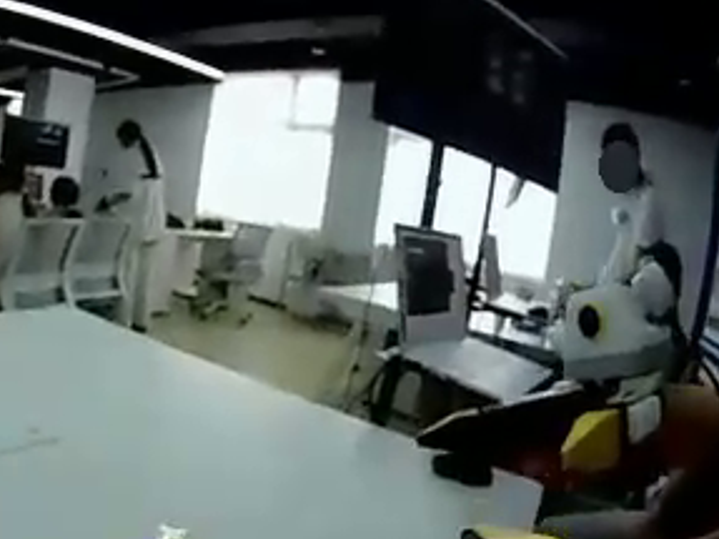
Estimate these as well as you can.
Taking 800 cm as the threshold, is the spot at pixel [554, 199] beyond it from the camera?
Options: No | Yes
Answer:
No
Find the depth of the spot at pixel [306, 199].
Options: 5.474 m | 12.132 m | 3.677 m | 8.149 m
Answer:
5.474 m
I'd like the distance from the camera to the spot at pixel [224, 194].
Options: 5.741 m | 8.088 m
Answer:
5.741 m
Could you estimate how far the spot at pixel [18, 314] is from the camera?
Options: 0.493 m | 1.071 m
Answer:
1.071 m
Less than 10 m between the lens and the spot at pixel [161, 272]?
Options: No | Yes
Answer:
Yes
